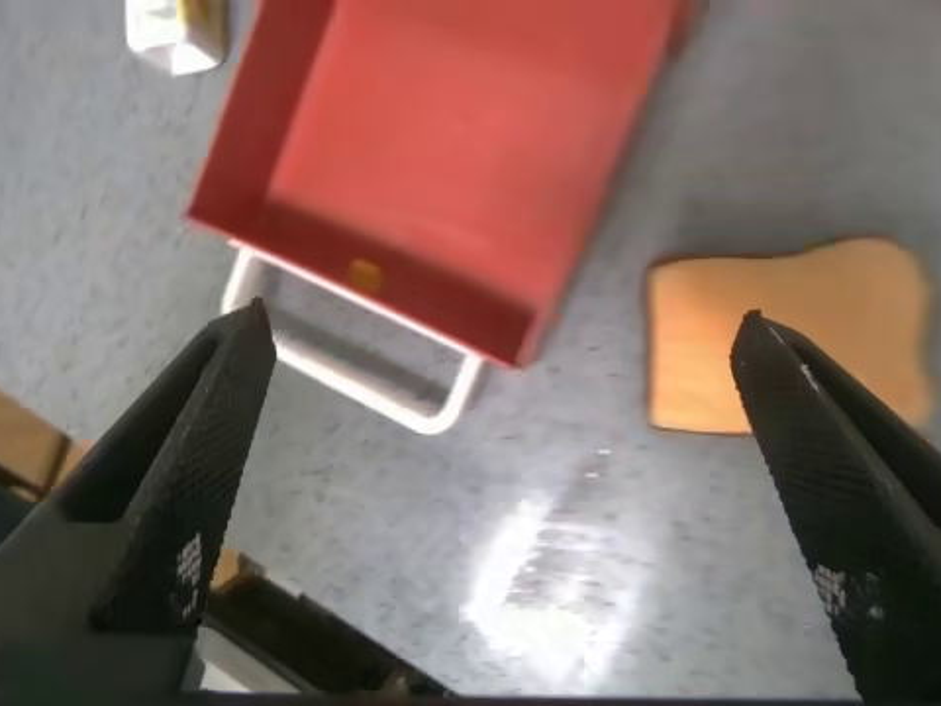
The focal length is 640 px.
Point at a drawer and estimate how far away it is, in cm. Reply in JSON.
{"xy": [440, 148], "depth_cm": 35.0}
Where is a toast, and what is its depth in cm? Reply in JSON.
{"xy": [698, 344], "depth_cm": 29.7}
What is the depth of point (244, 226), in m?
0.37
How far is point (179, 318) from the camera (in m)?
0.41
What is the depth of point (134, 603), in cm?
6.8
